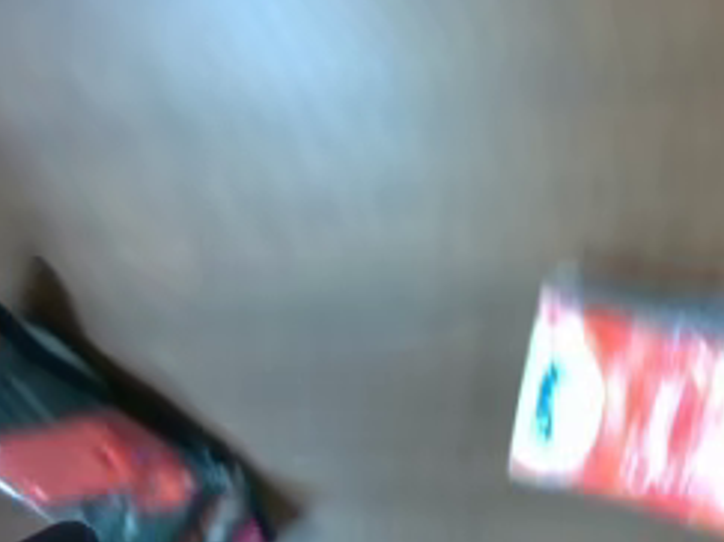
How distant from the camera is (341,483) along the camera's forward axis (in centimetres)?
33.3

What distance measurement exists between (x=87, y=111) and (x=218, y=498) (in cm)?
13.6

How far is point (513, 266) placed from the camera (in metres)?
0.286

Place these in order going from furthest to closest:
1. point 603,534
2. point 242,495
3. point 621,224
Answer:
point 242,495 → point 603,534 → point 621,224

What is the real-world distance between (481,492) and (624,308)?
90 millimetres

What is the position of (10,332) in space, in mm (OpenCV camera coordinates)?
(-113, 19, 354)

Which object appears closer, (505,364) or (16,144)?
(505,364)

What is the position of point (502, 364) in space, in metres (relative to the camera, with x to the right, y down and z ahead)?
(0.043, 0.029, 0.295)

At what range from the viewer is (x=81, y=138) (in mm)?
347

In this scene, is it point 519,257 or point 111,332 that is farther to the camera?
point 111,332

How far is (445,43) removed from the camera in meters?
0.279

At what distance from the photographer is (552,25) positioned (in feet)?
0.863

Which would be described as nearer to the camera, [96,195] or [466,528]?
[466,528]

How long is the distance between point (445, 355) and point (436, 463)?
0.120 ft

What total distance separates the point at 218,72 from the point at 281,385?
0.338 ft

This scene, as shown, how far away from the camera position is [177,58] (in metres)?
0.323

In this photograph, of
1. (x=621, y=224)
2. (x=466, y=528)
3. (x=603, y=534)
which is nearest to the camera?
(x=621, y=224)

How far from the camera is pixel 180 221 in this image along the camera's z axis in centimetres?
33.7

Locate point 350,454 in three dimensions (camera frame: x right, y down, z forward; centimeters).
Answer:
(-0.2, 6.0, 32.9)

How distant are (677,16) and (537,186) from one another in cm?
6.3

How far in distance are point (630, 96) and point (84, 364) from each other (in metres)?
0.212

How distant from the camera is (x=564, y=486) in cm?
29.6

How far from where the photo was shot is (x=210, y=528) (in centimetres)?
34.8
